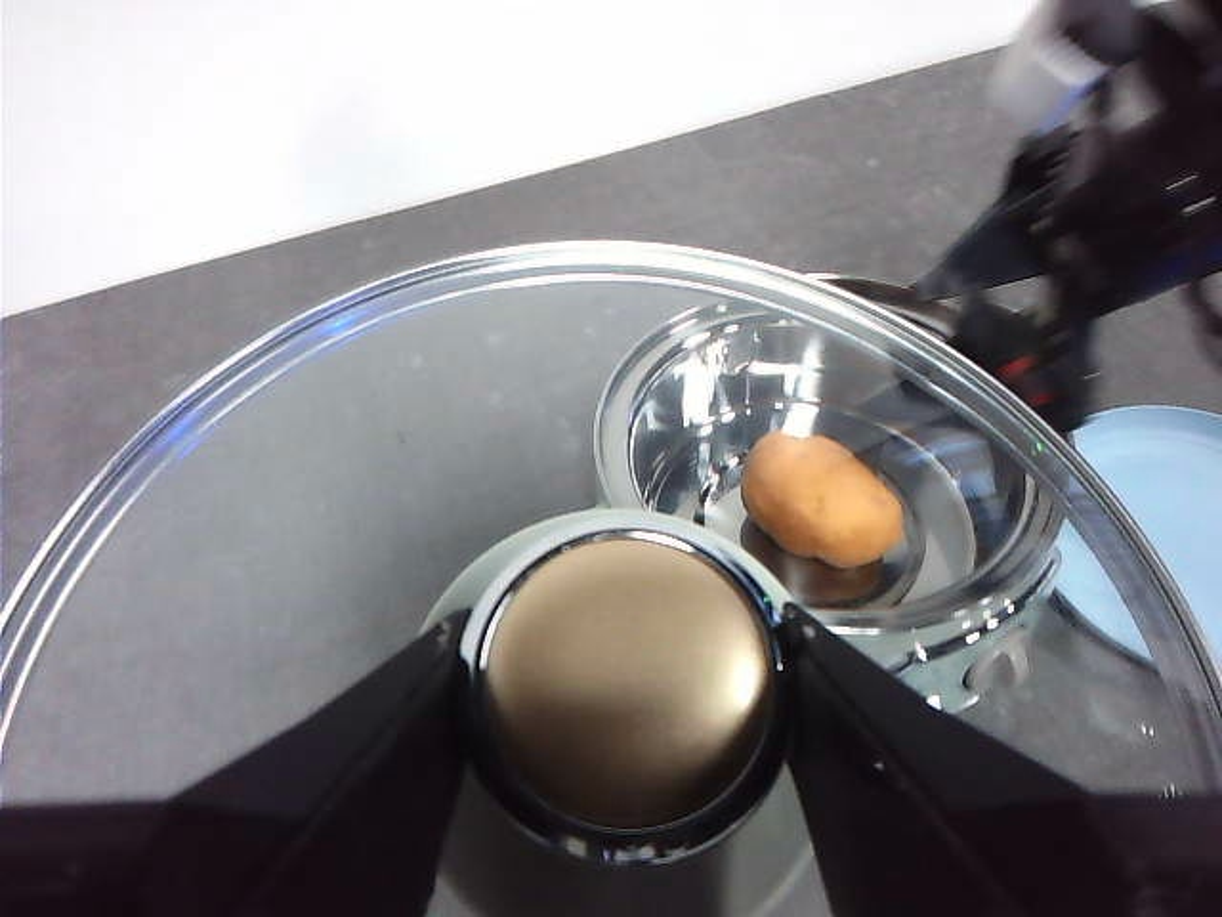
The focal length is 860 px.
(1) After turning this image a quarter turn counterclockwise, is the lid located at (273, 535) above or below the orange-brown oval potato?
Solution: below
(2) If a person has spotted the lid, is looking leftward in the picture the right advice for finding the orange-brown oval potato?
Solution: no
